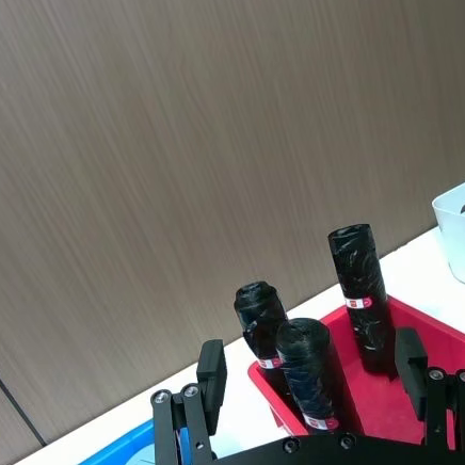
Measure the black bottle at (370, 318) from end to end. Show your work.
True size ~ 16.2 cm
Edges: (347, 226), (384, 372)
Size in pixels = sqrt((384 - 347)**2 + (372 - 226)**2) = 151 px
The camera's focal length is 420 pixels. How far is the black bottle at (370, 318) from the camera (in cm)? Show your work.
Distance = focal length * true size / size in pixels = 420 * 16.2 / 151 = 45.1 cm
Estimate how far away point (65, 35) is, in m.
0.446
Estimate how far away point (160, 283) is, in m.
0.540
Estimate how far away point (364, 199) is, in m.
0.665
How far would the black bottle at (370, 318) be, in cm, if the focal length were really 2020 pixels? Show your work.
Distance = focal length * true size / size in pixels = 2020 * 16.2 / 151 = 216.7 cm
